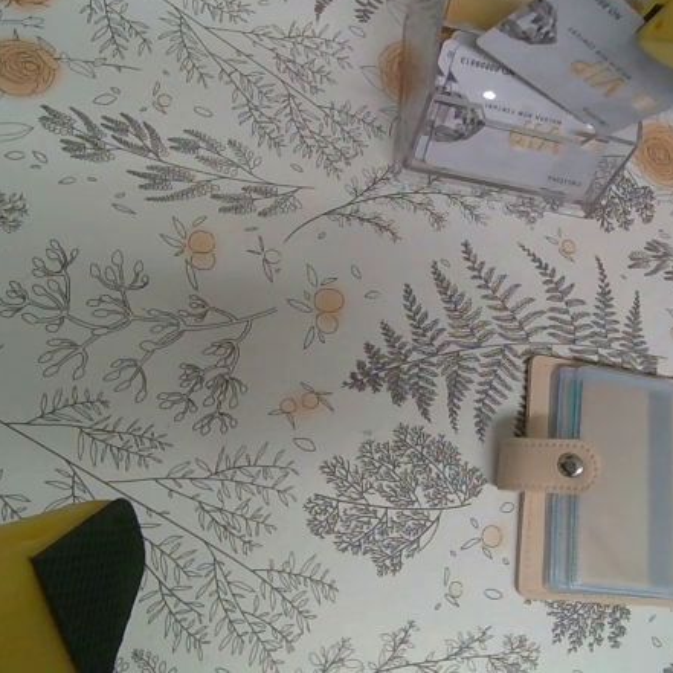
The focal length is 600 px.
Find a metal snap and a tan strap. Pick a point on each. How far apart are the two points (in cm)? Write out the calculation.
Metal snap: at (569, 463), depth ≈ 23.8 cm
Tan strap: at (531, 466), depth ≈ 24.0 cm
Offset in the image plane ≈ 1.5 cm
Depth offset = 24.0 − 23.8 = 0.2 cm
Total distance = √(offset in the image plane² + depth offset²) = √(1.5² + 0.2²) = 1.5 cm
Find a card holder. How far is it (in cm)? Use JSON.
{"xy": [653, 452], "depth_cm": 26.9}
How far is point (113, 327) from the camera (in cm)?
22.8
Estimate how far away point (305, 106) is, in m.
0.28
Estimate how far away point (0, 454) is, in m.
0.21
